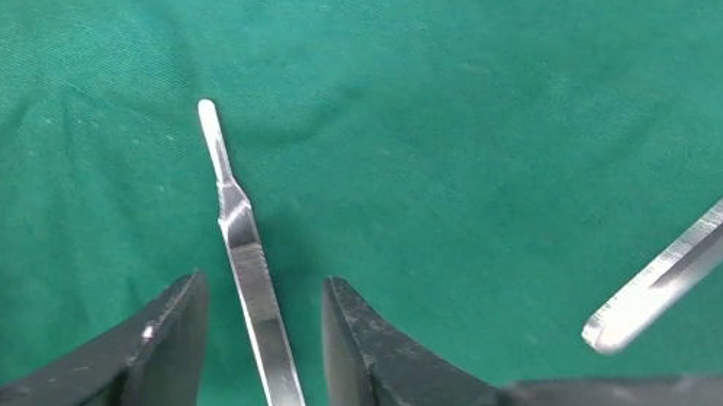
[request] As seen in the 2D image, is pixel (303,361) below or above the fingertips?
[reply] Below.
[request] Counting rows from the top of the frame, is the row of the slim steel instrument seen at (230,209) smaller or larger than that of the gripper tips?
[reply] Smaller.
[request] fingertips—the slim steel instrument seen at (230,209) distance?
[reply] Roughly 2.6 cm.
